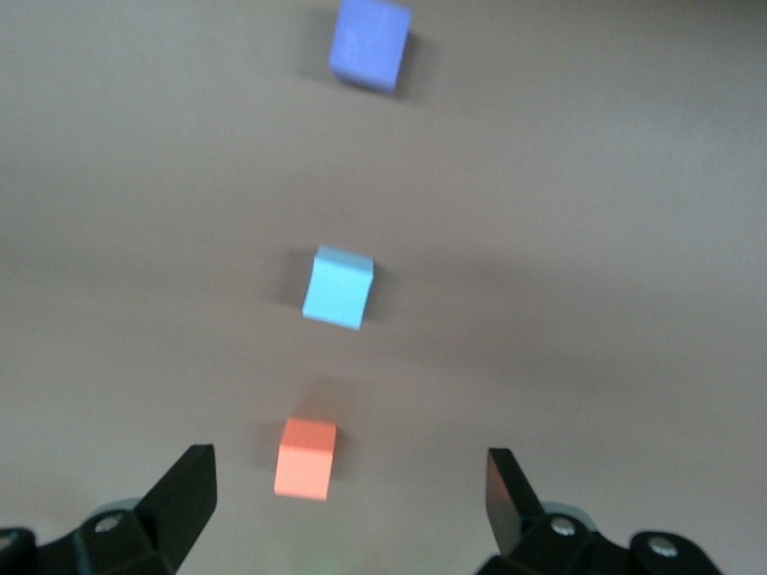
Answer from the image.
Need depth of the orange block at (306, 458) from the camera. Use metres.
approximately 0.521 metres
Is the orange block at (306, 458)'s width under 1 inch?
nope
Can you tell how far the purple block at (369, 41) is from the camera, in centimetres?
approximately 40.0 centimetres
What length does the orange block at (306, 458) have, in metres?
approximately 0.088 metres
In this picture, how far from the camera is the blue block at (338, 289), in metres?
approximately 0.462 metres
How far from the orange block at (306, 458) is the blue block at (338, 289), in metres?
approximately 0.204 metres
